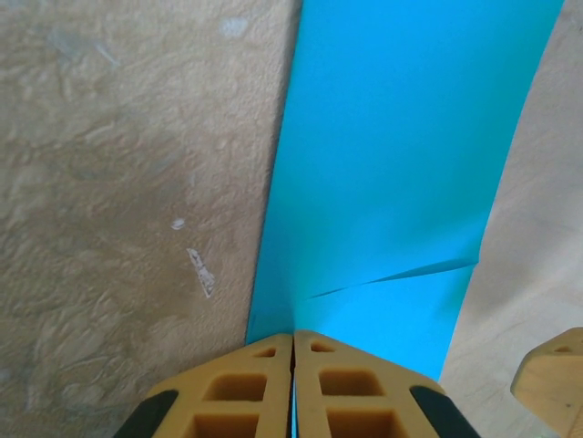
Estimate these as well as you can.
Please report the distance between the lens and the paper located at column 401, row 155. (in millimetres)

95mm.

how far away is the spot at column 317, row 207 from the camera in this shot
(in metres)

0.085m.

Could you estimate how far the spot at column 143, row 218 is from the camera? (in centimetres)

6.4cm.

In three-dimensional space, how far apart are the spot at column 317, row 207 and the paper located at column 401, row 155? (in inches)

1.2in.

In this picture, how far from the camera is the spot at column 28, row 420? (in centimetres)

6.3cm.

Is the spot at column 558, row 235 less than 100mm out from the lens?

No.

